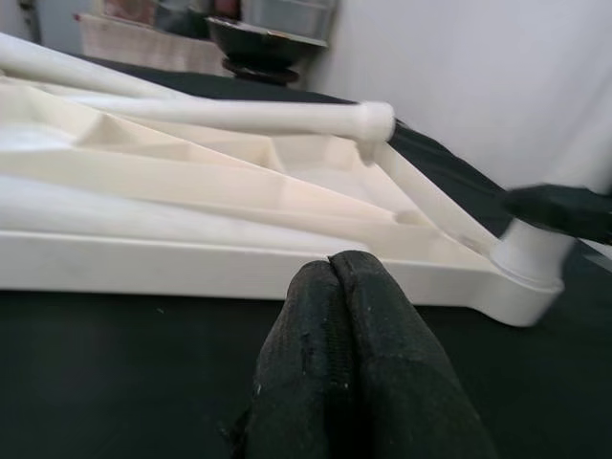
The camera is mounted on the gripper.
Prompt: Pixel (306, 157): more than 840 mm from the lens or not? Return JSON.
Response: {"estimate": false}

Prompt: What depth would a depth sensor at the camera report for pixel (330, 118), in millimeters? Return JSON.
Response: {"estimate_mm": 435}

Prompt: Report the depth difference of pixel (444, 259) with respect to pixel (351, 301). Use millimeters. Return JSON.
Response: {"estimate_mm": 211}

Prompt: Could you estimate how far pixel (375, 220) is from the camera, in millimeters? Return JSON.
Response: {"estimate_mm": 279}

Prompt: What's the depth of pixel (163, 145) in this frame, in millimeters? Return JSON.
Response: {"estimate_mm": 305}

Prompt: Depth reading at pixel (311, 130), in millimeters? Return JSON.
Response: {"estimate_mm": 431}

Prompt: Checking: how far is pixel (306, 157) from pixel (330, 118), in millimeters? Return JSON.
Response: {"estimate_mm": 52}

